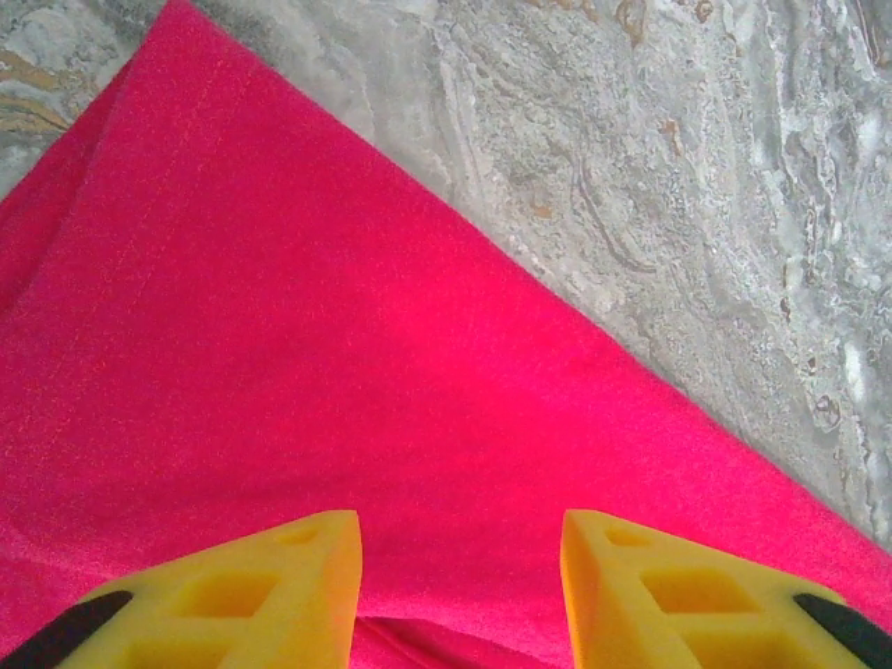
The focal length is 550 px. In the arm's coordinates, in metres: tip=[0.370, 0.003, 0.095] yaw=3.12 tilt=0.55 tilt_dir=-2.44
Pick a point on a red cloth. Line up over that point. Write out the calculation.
Red cloth: at (258, 335)
Spot straight below the gripper: (357, 436)
Error right in the image ≈ -0.026 m
Error up in the image ≈ 0.030 m
Image right, in the arm's axes = (cos(yaw), sin(yaw)) = (cos(3.12), sin(3.12)) = (-1.000, 0.022)
Image up, in the arm's axes = (-sin(yaw), cos(yaw)) = (-0.022, -1.000)
Move = error right × image right + error up × image up = -0.026 × (-1.000, 0.022) + 0.030 × (-0.022, -1.000) = (0.025, -0.031) m
New position = tip + move = (0.370, 0.003) + (0.025, -0.031) = (0.395, -0.028) m
Distance to move = √(0.025² + (-0.031)²) = 0.040 m
Lined up already (within 0.02 m)? 0.040 ≥ 0.02, so no
